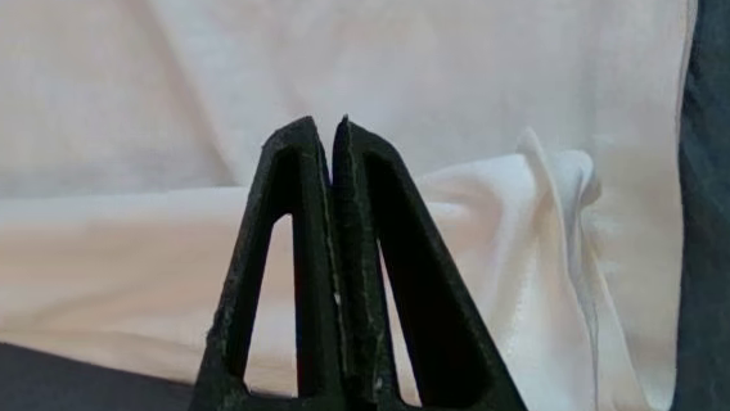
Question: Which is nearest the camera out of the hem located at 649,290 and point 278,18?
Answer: Pretty sure it's the hem located at 649,290.

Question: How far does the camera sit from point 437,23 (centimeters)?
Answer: 28.8 cm.

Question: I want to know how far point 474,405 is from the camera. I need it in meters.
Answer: I'd estimate 0.088 m.

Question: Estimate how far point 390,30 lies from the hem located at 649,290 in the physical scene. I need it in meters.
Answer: approx 0.125 m

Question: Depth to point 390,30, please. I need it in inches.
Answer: 11.6 in.

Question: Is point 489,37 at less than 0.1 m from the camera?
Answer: No

